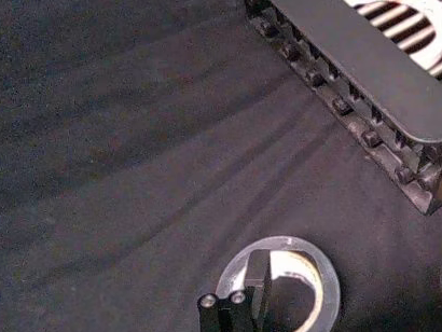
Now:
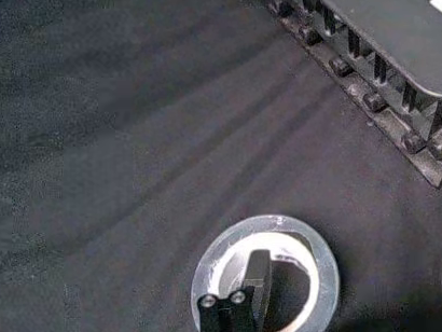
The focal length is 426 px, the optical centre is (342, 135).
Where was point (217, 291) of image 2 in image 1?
hidden
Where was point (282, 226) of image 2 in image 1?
[292, 246]
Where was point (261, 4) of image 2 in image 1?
[272, 49]
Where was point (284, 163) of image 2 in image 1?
[292, 191]
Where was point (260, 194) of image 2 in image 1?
[271, 218]
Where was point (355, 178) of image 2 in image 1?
[354, 205]
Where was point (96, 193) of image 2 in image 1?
[127, 215]
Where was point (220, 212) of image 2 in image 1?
[236, 234]
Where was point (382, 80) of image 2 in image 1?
[378, 120]
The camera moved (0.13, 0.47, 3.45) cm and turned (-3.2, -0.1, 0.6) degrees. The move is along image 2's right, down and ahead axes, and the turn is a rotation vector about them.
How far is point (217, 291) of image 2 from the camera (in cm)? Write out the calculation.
In image 1: hidden, so can't triangulate
Estimated depth ≈ 17.7 cm
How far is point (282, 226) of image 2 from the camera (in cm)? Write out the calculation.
In image 1: (292, 246)
Lens distortion: small
Corrected for the turn = (292, 246) rotated by (3.2, 0.1, -0.6) degrees = (294, 221)
Parallax in x = 294 - 282 = 12 px
Pixels from centre = 294 - 342 = -48 px
Depth = (focal length * move right - pixels from centre * move ahead) / parallax = (426 * 0.13 - (-48) * 3.45) / 12 = (55.38 - (-165.6)) / 12 = 220.98 / 12 = 18.4 cm
